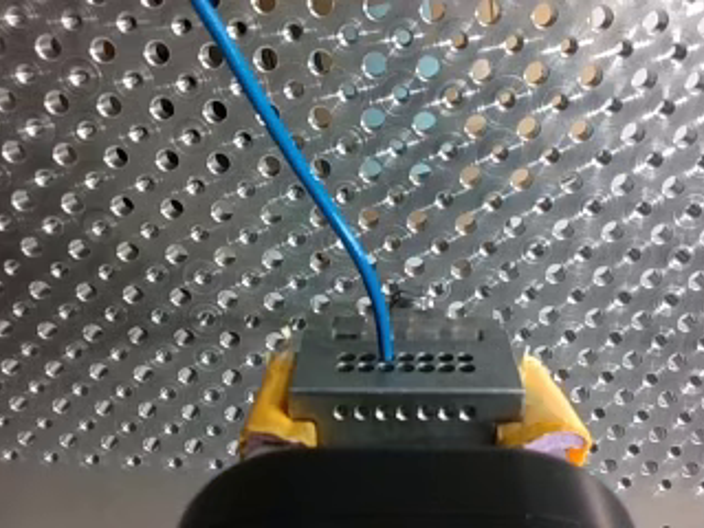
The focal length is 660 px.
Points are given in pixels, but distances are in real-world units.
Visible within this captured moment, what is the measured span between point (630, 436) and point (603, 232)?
107 mm

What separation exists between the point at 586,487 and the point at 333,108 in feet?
0.659

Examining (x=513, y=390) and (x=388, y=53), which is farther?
(x=388, y=53)

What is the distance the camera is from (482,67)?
0.246 m

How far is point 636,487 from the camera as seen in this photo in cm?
31.9

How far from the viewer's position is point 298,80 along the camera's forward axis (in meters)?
0.253

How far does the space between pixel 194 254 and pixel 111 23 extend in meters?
0.092

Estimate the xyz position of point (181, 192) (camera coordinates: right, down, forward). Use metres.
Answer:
(-0.069, -0.029, 0.275)

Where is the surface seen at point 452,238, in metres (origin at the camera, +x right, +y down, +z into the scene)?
(0.042, -0.011, 0.274)

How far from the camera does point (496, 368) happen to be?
120mm

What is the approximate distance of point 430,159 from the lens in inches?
10.30

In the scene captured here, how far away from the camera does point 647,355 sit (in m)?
0.289

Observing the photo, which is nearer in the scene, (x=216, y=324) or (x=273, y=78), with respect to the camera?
(x=273, y=78)

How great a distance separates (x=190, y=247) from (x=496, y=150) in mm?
133

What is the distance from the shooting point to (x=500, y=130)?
0.255 m

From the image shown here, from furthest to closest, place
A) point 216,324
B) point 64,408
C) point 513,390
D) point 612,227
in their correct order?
1. point 64,408
2. point 216,324
3. point 612,227
4. point 513,390

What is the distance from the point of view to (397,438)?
118 millimetres

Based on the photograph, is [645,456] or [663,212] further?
[645,456]

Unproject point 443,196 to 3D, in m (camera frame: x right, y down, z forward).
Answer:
(0.037, -0.027, 0.269)

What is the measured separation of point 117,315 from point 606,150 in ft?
0.717

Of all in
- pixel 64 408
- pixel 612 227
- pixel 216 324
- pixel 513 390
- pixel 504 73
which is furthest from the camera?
pixel 64 408

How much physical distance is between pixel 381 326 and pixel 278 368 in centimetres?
2.3

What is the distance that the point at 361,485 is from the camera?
0.262 feet
